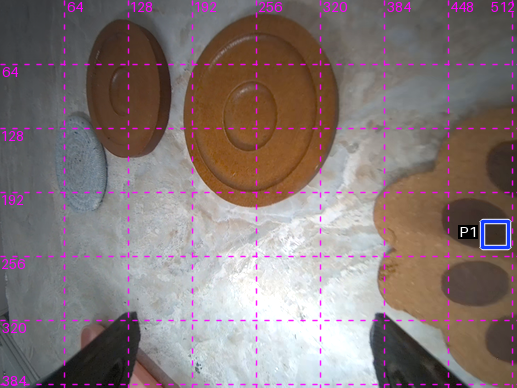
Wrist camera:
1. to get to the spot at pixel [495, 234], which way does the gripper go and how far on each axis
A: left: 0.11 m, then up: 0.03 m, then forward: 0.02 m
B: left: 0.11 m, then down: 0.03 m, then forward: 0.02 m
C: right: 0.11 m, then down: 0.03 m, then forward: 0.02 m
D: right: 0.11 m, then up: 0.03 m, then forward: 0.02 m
D
